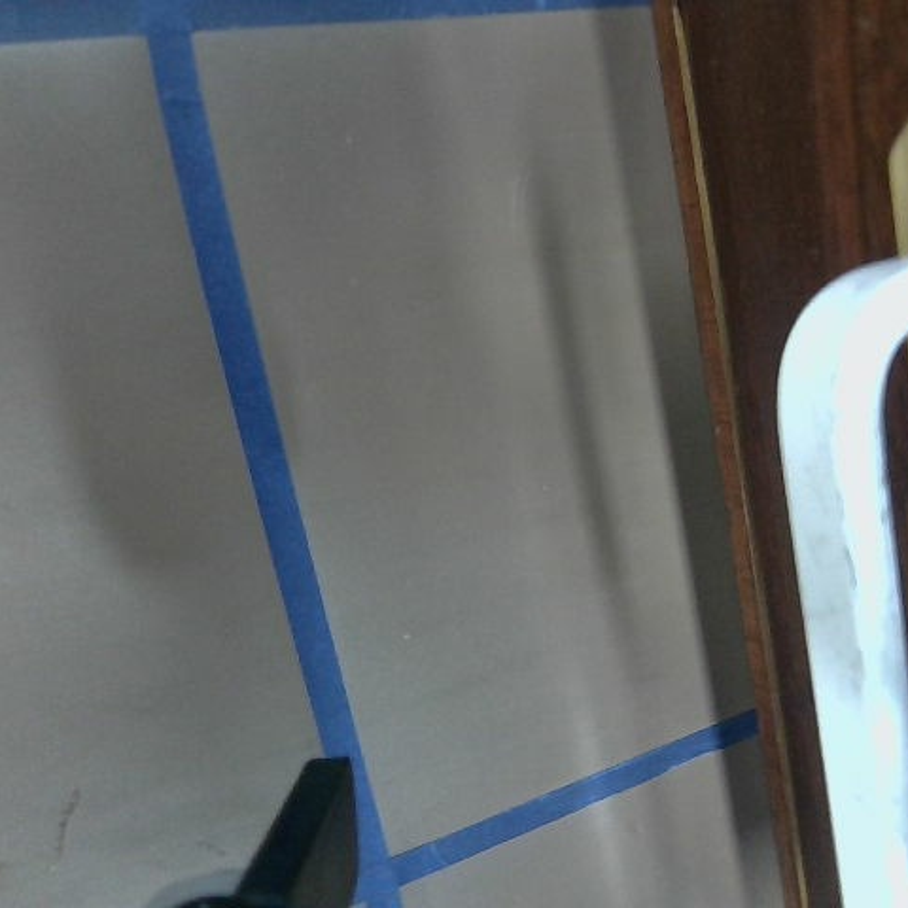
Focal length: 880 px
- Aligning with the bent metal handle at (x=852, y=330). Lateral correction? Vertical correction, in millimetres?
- Shift 31 millimetres to the right and 79 millimetres up.
